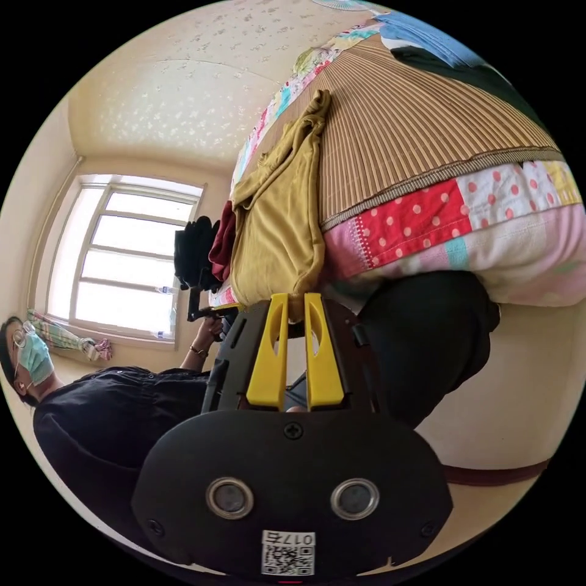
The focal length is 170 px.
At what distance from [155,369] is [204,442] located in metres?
2.016

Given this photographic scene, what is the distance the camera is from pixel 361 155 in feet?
0.539

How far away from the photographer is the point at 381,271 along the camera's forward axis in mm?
172

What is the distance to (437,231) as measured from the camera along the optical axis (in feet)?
0.361

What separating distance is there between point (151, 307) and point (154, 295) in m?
0.139

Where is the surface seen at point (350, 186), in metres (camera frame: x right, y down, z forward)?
(0.069, -0.139, 0.178)

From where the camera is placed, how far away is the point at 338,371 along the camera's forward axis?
69mm

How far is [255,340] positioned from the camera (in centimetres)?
8.3

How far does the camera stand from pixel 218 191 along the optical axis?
165.0cm

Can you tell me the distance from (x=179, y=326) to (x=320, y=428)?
1.914 metres

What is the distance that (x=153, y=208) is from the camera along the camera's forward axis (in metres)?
1.459

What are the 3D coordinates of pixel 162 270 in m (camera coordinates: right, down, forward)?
(-1.416, -0.315, 1.511)

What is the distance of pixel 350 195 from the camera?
17.6cm

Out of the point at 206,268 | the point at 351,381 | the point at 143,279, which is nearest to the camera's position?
the point at 351,381

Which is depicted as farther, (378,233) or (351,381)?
(378,233)

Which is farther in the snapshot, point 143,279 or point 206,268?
point 143,279

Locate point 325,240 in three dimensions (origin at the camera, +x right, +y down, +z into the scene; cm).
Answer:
(4.1, -7.8, 21.5)

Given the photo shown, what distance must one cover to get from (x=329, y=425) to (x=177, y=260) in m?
0.939

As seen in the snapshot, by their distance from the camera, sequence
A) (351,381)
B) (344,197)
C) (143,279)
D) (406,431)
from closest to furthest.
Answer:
1. (406,431)
2. (351,381)
3. (344,197)
4. (143,279)

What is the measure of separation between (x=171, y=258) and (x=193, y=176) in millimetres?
1009

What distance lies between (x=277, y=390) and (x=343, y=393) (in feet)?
0.087

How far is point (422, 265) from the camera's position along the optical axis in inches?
5.37

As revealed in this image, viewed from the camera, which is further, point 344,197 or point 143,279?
point 143,279
